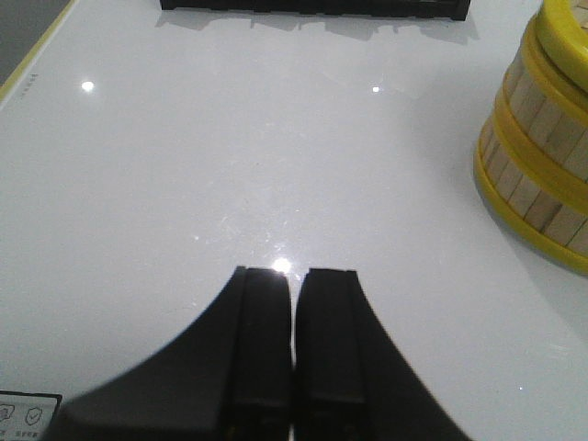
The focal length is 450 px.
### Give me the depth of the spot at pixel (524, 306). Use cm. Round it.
Estimated at 33cm.

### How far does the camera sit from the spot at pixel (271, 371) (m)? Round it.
About 0.08m.

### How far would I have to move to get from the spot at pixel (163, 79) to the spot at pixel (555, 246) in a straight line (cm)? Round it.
About 42cm apart.

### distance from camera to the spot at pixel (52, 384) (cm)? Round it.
The spot at pixel (52, 384) sits about 29cm away.

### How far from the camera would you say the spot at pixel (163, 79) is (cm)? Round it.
Depth: 51cm.

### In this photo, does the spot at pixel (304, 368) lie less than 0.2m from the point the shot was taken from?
yes

